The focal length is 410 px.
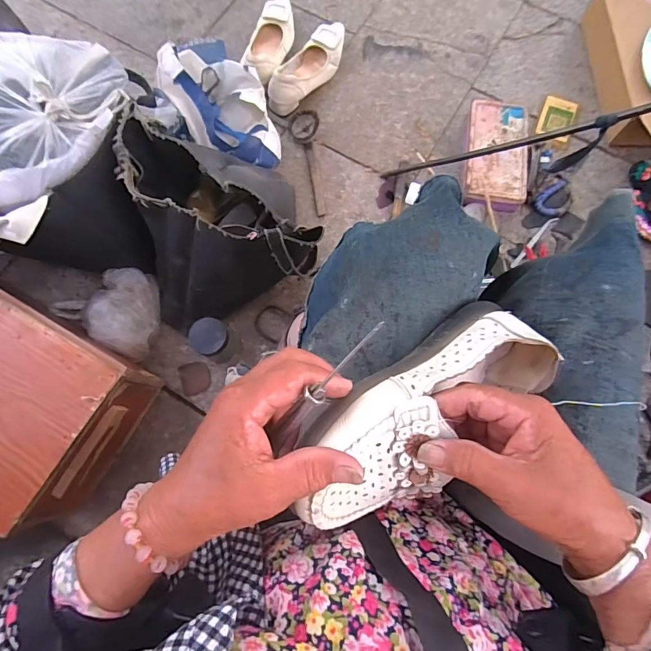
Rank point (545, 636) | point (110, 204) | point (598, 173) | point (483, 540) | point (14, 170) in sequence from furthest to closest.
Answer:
point (598, 173) > point (110, 204) > point (14, 170) > point (483, 540) > point (545, 636)

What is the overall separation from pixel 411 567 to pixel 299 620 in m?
0.08

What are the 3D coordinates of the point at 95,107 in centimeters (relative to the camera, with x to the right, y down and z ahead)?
(-33.3, -31.5, 59.3)

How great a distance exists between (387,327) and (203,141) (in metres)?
0.56

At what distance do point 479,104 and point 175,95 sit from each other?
600 millimetres

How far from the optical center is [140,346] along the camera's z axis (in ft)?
2.32

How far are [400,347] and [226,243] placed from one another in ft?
1.09

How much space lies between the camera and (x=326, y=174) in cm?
85.9

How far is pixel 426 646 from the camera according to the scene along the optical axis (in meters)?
0.21

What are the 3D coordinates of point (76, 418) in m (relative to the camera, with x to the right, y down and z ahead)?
(-0.329, 0.123, 0.541)

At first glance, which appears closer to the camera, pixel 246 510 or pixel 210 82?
pixel 246 510

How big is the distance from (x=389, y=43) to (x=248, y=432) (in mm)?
1018

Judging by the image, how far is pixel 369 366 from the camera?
0.33m

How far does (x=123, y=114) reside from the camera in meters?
0.61

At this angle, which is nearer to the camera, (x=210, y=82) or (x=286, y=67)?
(x=210, y=82)

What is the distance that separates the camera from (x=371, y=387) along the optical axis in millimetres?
276

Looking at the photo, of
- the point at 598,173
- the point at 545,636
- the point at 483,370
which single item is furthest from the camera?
the point at 598,173

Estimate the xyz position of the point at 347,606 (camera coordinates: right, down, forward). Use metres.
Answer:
(0.012, 0.157, 0.230)

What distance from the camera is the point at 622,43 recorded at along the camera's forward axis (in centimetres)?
79.4

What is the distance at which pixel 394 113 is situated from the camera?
0.90 m

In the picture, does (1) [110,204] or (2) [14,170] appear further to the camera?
(1) [110,204]

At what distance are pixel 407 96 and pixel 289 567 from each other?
0.94 metres

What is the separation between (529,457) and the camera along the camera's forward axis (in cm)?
23.4
